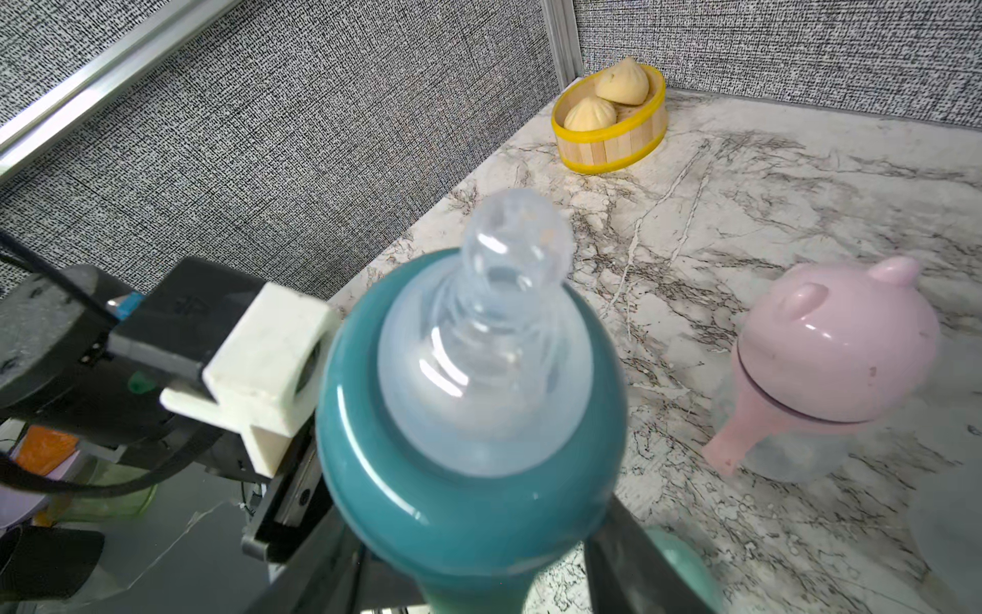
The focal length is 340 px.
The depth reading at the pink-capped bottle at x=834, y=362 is 0.149 m.
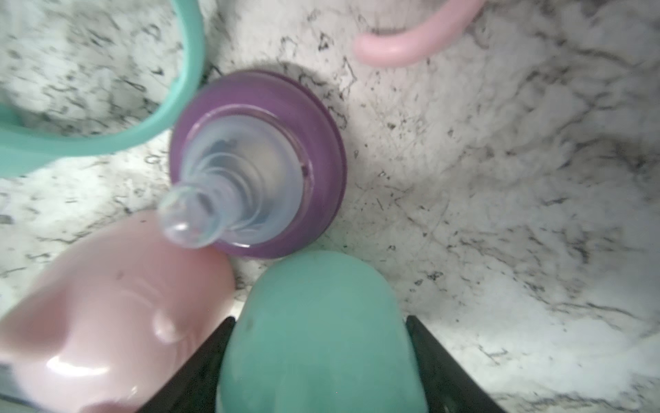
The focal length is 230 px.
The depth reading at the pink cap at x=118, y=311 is 0.071 m.
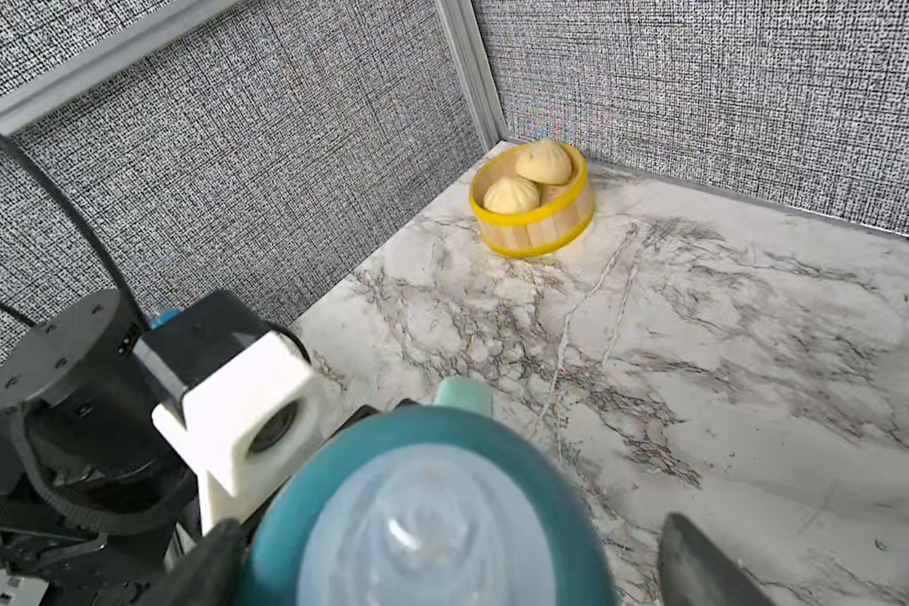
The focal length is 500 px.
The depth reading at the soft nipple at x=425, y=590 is 0.077 m.
